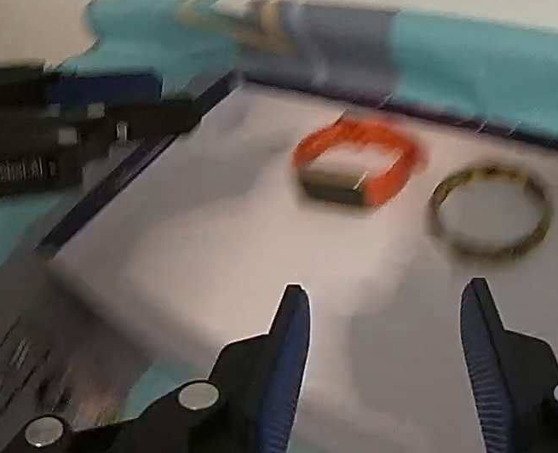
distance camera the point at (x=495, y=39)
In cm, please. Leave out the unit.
29.3
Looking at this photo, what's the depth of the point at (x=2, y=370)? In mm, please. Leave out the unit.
273
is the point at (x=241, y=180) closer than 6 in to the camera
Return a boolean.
false
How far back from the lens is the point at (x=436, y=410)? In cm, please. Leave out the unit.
19.2
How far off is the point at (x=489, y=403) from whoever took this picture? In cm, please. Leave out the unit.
8.6
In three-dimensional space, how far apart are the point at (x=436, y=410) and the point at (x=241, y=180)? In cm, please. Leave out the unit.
18.4
